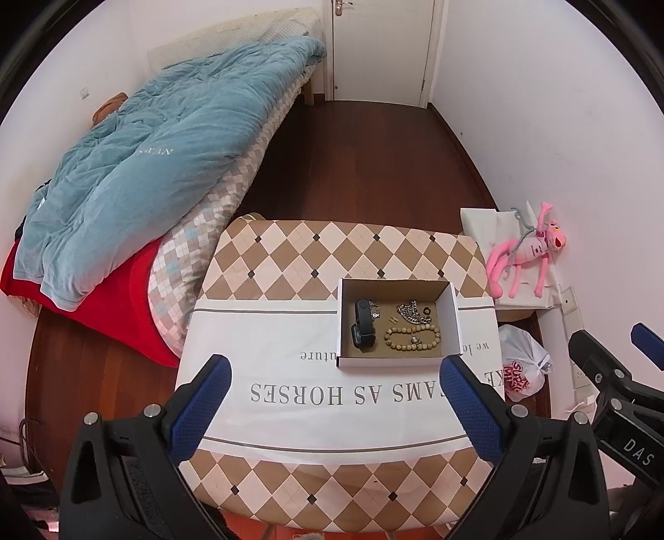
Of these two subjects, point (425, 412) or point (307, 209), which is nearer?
point (425, 412)

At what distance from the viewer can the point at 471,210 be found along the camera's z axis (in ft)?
2.89

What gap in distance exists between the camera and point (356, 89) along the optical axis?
1782mm

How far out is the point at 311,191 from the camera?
1.24 meters

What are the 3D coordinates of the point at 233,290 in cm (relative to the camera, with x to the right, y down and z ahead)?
(-18.6, 1.5, 44.7)

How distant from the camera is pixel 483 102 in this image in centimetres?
100.2

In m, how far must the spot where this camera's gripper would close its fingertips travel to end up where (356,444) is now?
0.28

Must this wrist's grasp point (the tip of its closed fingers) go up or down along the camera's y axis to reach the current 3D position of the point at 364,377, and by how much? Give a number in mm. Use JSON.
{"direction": "down", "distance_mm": 113}

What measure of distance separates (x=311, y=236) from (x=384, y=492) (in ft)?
1.58

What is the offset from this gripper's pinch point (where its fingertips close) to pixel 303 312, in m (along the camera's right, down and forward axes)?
(-0.051, 0.016, 0.298)

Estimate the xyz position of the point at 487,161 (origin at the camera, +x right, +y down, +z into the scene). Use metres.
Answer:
(0.856, -0.674, 1.123)

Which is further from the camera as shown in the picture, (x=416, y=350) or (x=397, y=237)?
(x=397, y=237)

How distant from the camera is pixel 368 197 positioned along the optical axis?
3.992ft

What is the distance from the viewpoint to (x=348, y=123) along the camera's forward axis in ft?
5.41

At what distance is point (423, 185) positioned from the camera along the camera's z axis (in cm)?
127.8

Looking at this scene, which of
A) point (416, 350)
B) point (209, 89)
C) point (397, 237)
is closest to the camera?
point (416, 350)

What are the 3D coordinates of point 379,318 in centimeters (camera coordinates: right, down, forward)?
(7.5, 6.1, 42.0)

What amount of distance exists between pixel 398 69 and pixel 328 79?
61.7 cm

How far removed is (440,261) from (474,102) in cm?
139.0

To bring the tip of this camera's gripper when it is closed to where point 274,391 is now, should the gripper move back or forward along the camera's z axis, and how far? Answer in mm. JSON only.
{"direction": "forward", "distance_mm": 231}

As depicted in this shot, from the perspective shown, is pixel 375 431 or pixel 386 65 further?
pixel 386 65

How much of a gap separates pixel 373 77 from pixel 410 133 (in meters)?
0.72

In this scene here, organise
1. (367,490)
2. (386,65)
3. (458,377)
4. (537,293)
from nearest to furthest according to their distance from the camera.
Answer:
(458,377)
(367,490)
(537,293)
(386,65)

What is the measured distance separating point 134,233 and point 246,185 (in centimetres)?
36.2

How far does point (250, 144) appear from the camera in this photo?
63.5 centimetres

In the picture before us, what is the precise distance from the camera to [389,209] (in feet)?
3.87

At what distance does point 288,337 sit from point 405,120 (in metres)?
2.03
